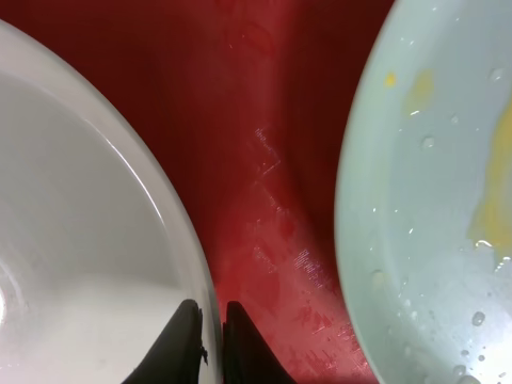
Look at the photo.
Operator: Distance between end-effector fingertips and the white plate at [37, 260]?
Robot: 6 cm
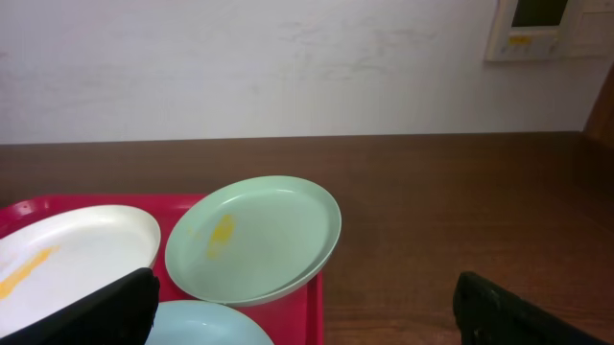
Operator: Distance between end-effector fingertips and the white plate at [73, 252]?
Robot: 36 cm
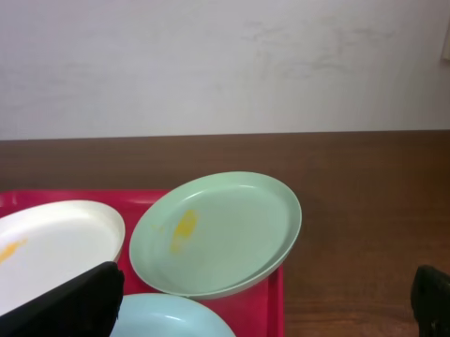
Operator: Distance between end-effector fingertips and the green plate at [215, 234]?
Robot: 26 cm
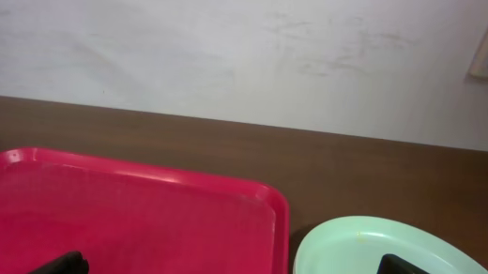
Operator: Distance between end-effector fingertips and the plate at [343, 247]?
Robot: 27 cm
